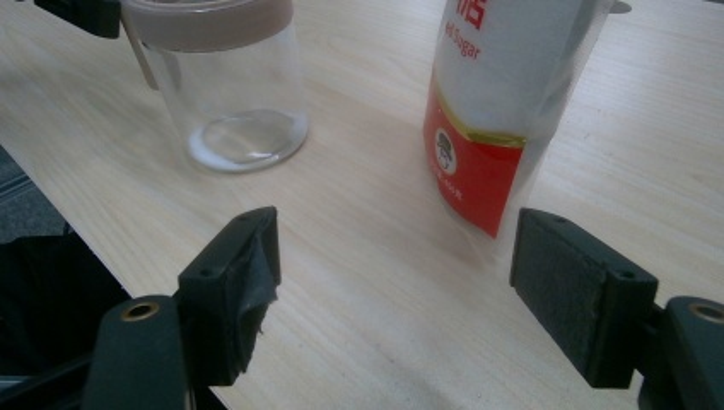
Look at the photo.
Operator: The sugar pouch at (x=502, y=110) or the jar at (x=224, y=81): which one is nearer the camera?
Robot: The sugar pouch sits closer.
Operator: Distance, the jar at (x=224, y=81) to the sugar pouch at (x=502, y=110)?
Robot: Estimated: 0.132 m.
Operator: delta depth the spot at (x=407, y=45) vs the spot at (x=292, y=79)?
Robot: 0.130 m more distance.
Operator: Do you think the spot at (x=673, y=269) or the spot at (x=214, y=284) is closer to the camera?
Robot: Closer: the spot at (x=214, y=284)
